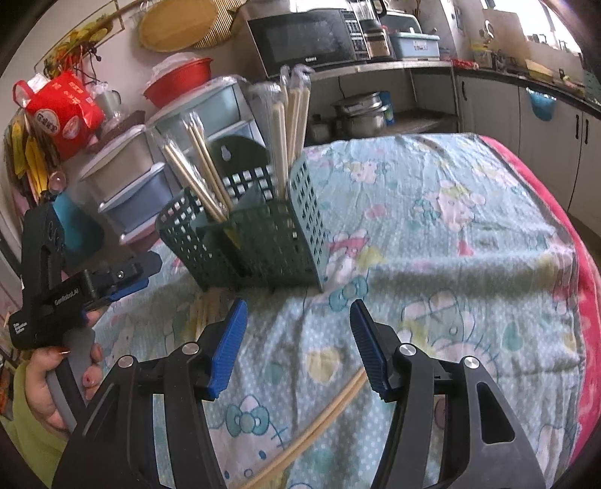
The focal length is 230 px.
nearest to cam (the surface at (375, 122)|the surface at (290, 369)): The surface at (290, 369).
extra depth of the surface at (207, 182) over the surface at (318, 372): 64 mm.
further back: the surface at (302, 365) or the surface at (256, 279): The surface at (256, 279).
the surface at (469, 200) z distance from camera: 252 mm.
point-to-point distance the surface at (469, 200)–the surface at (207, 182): 339 mm.
